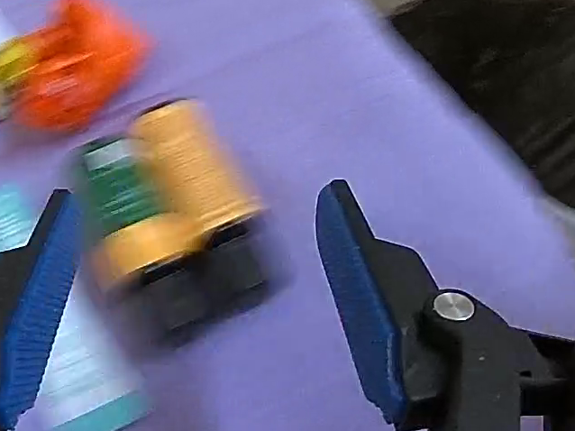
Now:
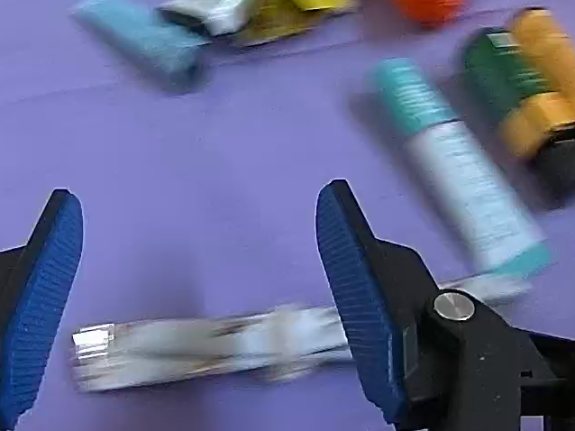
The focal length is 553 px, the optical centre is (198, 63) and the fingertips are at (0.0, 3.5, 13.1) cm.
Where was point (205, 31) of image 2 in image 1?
out of view
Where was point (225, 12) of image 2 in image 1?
out of view
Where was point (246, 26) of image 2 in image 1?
out of view
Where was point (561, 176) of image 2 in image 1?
[164, 318]
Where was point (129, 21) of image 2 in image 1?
out of view
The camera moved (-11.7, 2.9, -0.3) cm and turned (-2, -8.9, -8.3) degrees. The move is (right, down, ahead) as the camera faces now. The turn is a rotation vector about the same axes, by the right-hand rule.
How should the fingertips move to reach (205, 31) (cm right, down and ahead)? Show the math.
Match in image 1: out of view, so can't triangulate
Estimated depth ≈ 21.1 cm
Right of the camera = (x - centre x) * depth / focal length = (205 - 198) * 21.1 / 553 = 0.3 cm
Down from the camera = (y - centre y) * depth / focal length = (31 - 63) * 21.1 / 553 = -1.2 cm
From the fingertips = (right, down, depth) - fingertips = (0.3, -1.2, 21.1) - (0.0, 3.5, 13.1) = (0.3, -4.7, 8.0) cm
If I closed now, would that point be between the fingertips? no
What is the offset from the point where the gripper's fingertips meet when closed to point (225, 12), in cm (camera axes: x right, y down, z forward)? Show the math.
Match in image 1: out of view, so can't triangulate
Estimated depth ≈ 20.7 cm
Right of the camera = (x - centre x) * depth / focal length = (225 - 198) * 20.7 / 553 = 1.0 cm
Down from the camera = (y - centre y) * depth / focal length = (12 - 63) * 20.7 / 553 = -1.9 cm
From the fingertips = (right, down, depth) - fingertips = (1.0, -1.9, 20.7) - (0.0, 3.5, 13.1) = (1.0, -5.4, 7.6) cm
If I closed now, would that point be between the fingertips? no
